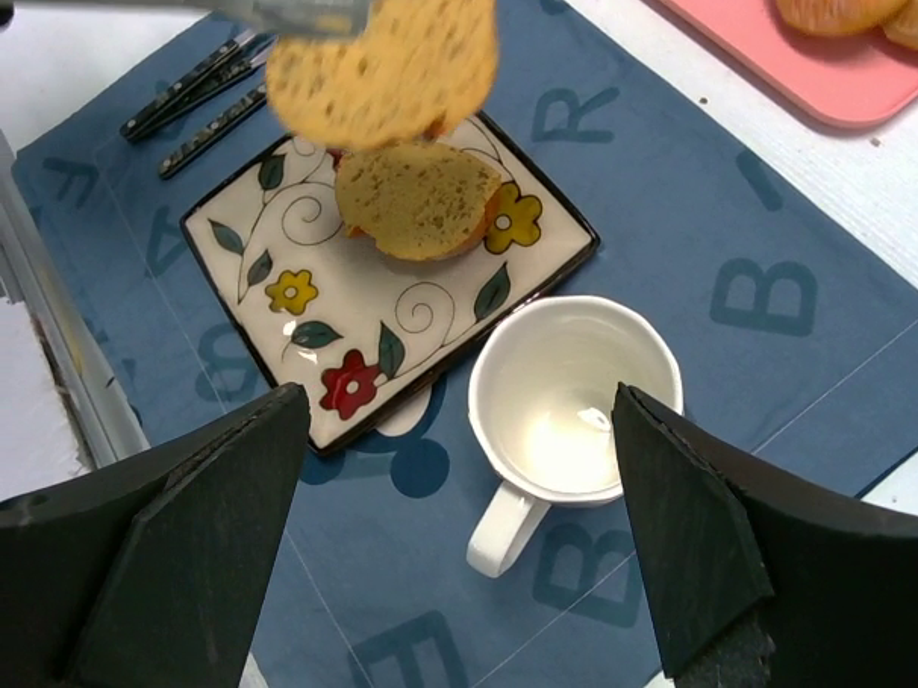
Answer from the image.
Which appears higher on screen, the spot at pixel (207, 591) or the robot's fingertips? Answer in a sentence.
In the frame, the robot's fingertips appear higher than the spot at pixel (207, 591).
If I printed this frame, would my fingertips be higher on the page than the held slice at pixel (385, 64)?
No.
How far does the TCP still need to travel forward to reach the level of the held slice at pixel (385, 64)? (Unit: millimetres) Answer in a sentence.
In the pointing direction, the distance still to close between the jaws and the held slice at pixel (385, 64) is 188 millimetres.
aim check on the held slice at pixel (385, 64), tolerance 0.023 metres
no
